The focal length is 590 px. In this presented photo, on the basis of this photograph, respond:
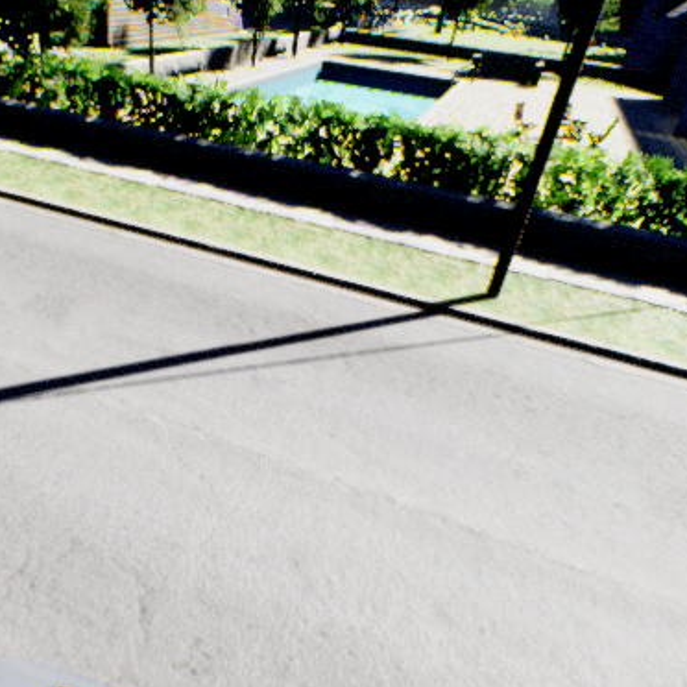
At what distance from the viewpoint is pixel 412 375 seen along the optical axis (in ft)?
26.1

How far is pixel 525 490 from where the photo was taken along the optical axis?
21.1 ft

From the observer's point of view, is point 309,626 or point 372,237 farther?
point 372,237

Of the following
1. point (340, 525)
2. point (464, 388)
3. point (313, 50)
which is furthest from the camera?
point (313, 50)

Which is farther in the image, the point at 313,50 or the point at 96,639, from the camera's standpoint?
the point at 313,50

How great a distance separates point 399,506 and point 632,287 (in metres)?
7.62

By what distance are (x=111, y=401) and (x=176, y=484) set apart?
59.4 inches

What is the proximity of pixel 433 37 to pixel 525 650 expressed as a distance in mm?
57501

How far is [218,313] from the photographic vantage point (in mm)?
8504

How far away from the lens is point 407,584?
5.09m

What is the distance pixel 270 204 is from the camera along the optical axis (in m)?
12.5

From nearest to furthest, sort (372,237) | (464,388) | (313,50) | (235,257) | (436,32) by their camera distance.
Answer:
1. (464,388)
2. (235,257)
3. (372,237)
4. (313,50)
5. (436,32)

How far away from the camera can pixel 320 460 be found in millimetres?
6209

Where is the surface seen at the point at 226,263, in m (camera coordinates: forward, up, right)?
(10.00, 1.36, -2.04)

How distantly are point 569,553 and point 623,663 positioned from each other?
3.50 ft

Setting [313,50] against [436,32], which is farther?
[436,32]

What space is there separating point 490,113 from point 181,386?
22329 mm

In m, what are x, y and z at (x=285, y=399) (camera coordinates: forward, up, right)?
(7.00, -0.68, -0.72)

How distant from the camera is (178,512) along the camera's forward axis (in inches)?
206

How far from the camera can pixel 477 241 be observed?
1236cm

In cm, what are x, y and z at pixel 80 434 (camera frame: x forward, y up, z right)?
(585, -96, -278)

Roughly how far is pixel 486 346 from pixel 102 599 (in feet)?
20.9

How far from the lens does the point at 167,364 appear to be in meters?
7.18
